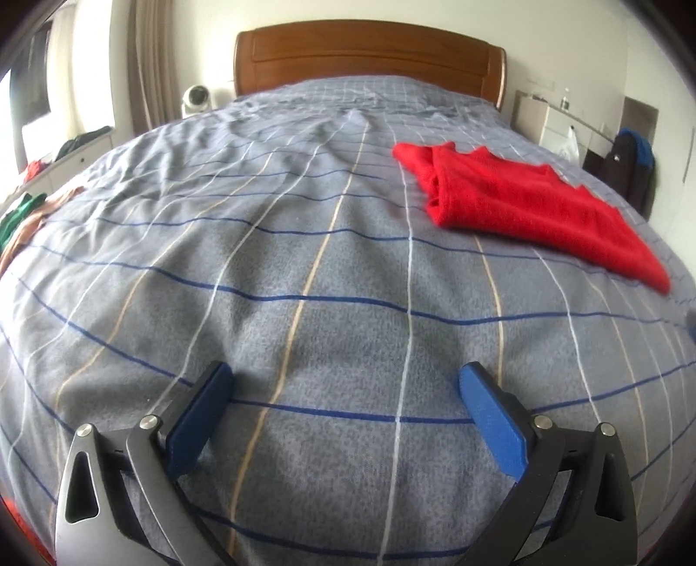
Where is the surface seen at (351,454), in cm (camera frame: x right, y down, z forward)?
(0.2, 5.1, 7.2)

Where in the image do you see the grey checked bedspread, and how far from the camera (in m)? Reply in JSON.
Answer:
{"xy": [305, 261], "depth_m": 0.134}

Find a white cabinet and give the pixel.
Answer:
[553,118]

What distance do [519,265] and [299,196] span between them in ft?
0.539

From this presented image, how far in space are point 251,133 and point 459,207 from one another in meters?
0.392

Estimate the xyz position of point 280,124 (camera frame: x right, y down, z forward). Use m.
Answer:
(-0.127, -0.323, 0.445)

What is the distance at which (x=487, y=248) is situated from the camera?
0.514ft

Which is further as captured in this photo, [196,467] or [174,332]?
[174,332]

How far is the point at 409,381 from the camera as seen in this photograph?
3.53 inches

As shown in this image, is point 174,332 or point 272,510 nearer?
point 272,510

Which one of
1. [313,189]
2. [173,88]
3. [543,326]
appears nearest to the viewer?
[543,326]

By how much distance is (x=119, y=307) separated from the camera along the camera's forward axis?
10.6 cm

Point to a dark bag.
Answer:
(631,161)

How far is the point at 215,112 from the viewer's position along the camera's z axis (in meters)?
0.767

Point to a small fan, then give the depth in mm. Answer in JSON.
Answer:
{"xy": [196, 100], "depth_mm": 1395}

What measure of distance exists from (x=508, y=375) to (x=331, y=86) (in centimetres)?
145.9

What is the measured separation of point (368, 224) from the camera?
16.5 cm

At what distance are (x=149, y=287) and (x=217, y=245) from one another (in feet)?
0.155

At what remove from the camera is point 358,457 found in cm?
7.2

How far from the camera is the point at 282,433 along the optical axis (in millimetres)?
76

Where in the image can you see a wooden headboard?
(370, 57)

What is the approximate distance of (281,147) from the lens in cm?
29.8

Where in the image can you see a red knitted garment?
(522, 205)
